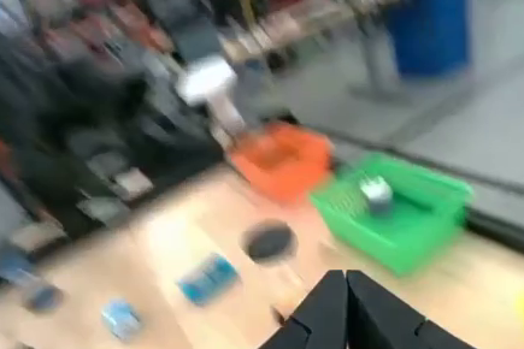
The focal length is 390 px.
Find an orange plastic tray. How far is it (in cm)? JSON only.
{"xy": [277, 178], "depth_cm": 56.7}
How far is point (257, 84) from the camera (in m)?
3.816
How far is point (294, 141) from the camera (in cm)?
65.3
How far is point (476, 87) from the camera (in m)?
2.896
